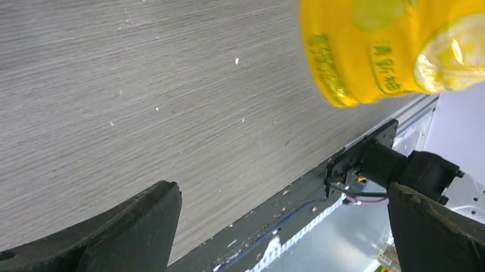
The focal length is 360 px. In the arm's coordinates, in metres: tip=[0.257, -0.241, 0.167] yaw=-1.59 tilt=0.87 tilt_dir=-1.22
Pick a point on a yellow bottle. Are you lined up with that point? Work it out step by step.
Yellow bottle: at (455, 5)
Where the gripper would land if it went straight down: (112, 81)
Error right in the picture ≈ 0.045 m
Error up in the picture ≈ 0.071 m
Picture right, in the arm's axes = (cos(yaw), sin(yaw)) = (cos(-1.59), sin(-1.59)) = (-0.019, -1.000)
Picture up, in the arm's axes = (-sin(yaw), cos(yaw)) = (1.000, -0.019)
Move = error right × picture right + error up × picture up = 0.045 × (-0.019, -1.000) + 0.071 × (1.000, -0.019) = (0.070, -0.046) m
New position = tip + move = (0.257, -0.241) + (0.070, -0.046) = (0.327, -0.287) m
Distance to move = √(0.070² + (-0.046)²) = 0.084 m
Lined up (within 0.02 m)? 0.084 ≥ 0.02, so no
